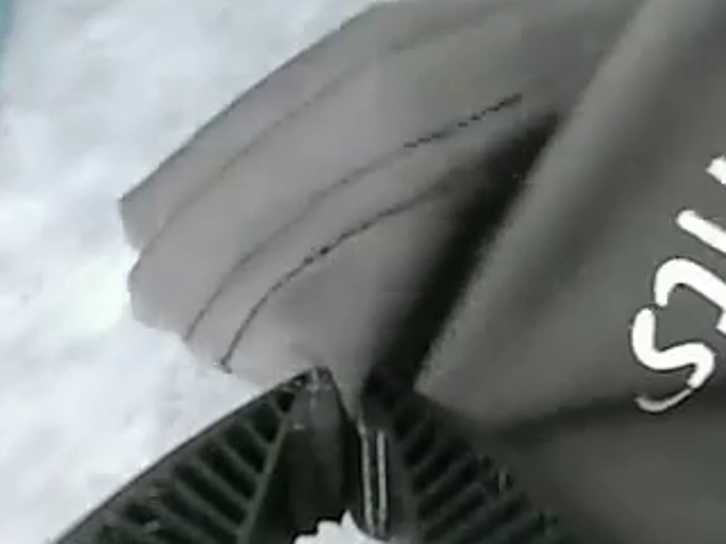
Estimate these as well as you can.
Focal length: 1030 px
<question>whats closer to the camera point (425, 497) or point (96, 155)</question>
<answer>Closer: point (425, 497)</answer>
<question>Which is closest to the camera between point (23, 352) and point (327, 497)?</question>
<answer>Point (327, 497) is nearer.</answer>
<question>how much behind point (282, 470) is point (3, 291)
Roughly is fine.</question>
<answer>By about 3 inches.</answer>
